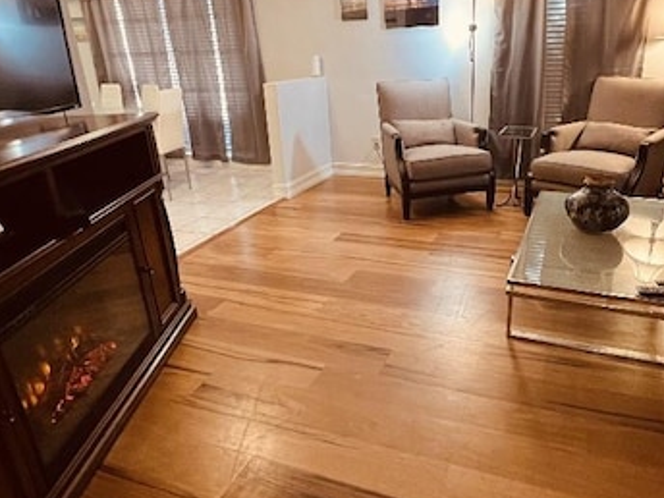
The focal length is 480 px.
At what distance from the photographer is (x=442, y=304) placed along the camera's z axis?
91.3 inches

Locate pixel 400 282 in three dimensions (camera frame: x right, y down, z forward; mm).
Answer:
(386, 169, 2550)

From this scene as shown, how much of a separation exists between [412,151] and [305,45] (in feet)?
5.74

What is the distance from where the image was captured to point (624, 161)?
2.84 metres

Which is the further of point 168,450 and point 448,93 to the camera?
point 448,93

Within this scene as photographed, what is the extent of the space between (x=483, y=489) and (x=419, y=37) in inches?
141

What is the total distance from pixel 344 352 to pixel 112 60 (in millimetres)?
4664

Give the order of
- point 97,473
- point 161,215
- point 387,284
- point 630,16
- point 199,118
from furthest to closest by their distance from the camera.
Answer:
1. point 199,118
2. point 630,16
3. point 387,284
4. point 161,215
5. point 97,473

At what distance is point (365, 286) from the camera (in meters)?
2.55

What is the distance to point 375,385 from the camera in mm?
1850

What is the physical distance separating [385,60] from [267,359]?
3.06 meters

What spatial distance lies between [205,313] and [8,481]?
1162 millimetres

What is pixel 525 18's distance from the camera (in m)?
3.41

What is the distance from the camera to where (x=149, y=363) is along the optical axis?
2.00 meters

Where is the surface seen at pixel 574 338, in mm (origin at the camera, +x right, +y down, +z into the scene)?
(1037, 374, 1957)

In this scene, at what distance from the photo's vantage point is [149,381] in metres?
1.97

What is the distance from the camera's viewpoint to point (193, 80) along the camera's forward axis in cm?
503

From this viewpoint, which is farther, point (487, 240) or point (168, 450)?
point (487, 240)

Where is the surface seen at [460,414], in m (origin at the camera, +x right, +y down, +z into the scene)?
(0.46, 0.56, 1.67)

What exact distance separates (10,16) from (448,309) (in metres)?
1.99

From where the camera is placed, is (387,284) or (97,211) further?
(387,284)

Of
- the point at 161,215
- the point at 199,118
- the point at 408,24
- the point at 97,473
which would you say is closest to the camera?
the point at 97,473

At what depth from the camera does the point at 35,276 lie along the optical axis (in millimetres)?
1422
